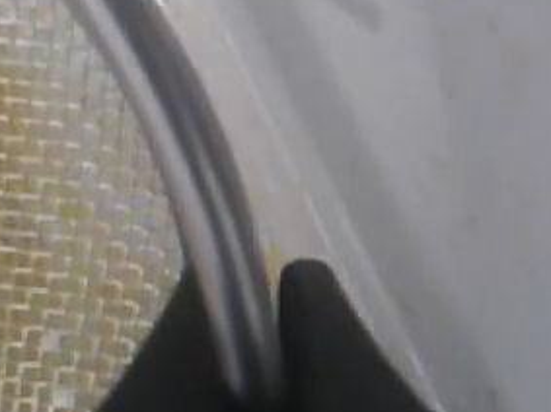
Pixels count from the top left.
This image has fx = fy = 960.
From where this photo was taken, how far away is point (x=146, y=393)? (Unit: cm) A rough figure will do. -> ~9 centimetres.
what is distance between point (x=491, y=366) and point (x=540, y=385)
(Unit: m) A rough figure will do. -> ~0.01 metres.
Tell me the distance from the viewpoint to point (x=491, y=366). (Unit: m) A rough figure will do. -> ~0.19 metres.
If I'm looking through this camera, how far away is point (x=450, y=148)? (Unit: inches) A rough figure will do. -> ~7 inches.
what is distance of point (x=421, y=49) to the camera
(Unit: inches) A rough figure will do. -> ~7 inches.
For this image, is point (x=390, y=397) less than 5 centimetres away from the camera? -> No.
